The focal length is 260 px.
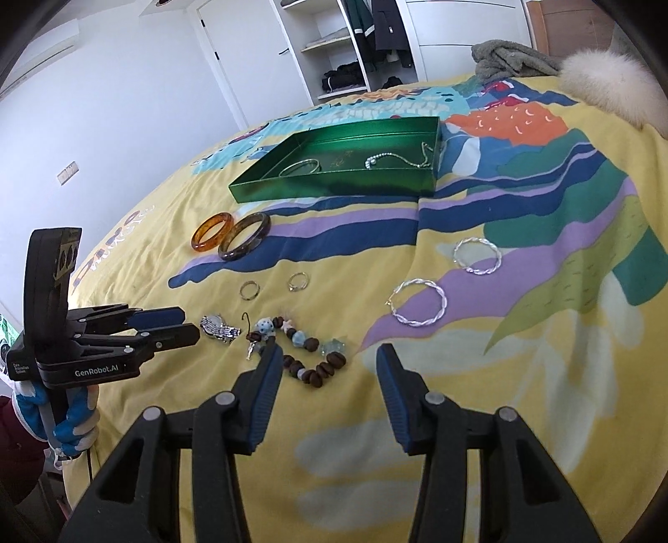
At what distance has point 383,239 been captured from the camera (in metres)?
0.224

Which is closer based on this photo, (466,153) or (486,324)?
(486,324)

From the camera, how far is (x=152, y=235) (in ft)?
1.486

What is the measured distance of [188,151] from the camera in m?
1.790

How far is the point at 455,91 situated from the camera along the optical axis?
1.905 feet

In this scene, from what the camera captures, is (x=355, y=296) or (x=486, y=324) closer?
(x=486, y=324)

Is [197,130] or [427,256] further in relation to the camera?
[197,130]

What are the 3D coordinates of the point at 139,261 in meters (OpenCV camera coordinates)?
(-0.362, -0.038, 0.386)

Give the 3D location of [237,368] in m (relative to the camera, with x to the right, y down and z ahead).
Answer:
(-0.069, 0.064, 0.172)

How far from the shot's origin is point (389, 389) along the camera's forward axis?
0.091m

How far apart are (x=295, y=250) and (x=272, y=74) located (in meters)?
2.358

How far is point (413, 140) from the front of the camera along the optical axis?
35.9cm

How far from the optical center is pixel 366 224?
0.242 metres

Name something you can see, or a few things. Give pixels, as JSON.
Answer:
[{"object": "beaded bracelet", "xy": [309, 355]}, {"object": "wardrobe", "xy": [342, 46]}]

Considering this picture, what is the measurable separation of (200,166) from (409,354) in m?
0.870

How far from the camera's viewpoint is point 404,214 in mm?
237

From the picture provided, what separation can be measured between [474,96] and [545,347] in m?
0.684

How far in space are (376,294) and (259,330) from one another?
0.296 feet
